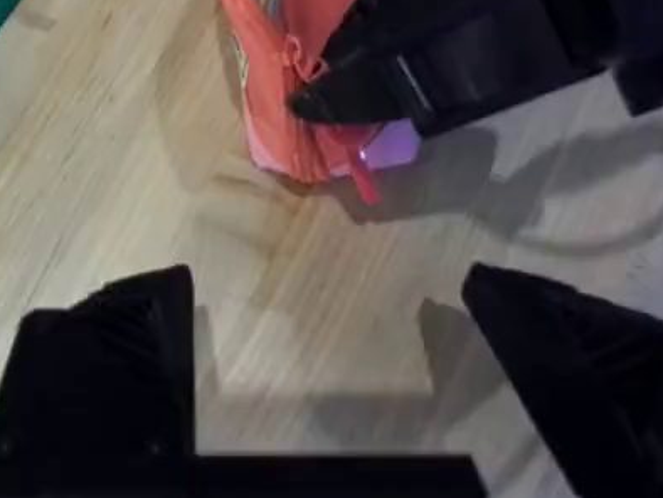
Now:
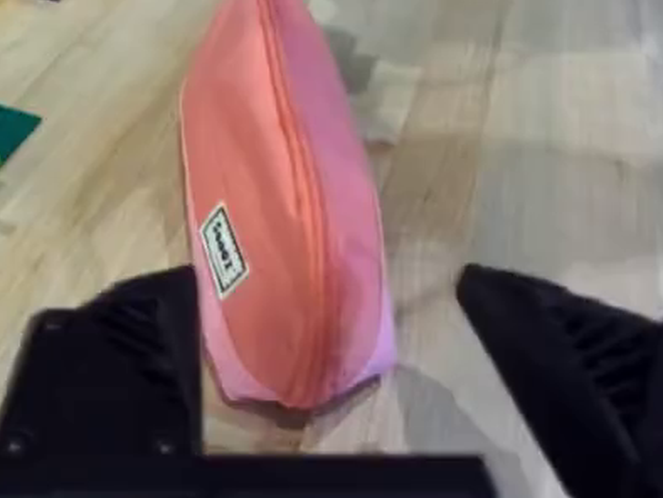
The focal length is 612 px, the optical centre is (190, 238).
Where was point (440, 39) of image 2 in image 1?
out of view
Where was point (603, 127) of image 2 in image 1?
out of view
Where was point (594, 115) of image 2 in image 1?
out of view
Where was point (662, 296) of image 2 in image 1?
out of view
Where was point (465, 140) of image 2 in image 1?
out of view
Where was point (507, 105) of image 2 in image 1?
out of view
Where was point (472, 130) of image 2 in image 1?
out of view
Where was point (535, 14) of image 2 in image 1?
out of view
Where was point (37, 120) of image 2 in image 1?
out of view
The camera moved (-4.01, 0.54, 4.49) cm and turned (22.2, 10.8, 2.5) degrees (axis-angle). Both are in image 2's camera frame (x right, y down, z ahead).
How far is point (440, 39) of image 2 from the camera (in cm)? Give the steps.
Same point in image 1: out of view, so can't triangulate
Depth by eye ≈ 42.8 cm
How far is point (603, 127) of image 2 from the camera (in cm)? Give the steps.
Same point in image 1: out of view, so can't triangulate
Depth by eye ≈ 37.0 cm
